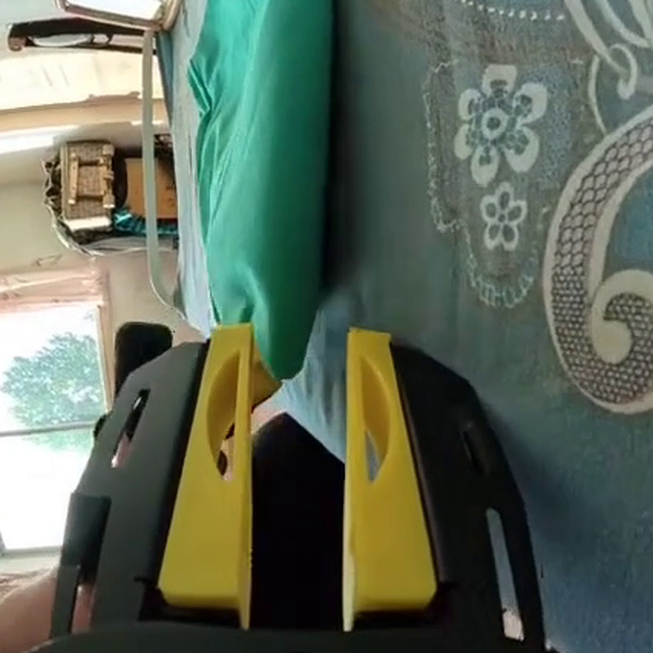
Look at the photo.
Of the surface at <597, 120> and the surface at <365, 74>, the camera is closer to the surface at <597, 120>.
The Euclidean distance from the surface at <575, 525> to the surface at <365, 74> measures 23 centimetres.
Taking depth into account, the surface at <525, 175> and the surface at <641, 154> are 4 centimetres apart.
The depth of the surface at <342, 80> minus the depth of the surface at <575, 525> comes out to 13 centimetres.
The z-distance from the camera to the surface at <525, 175> is 13 centimetres.
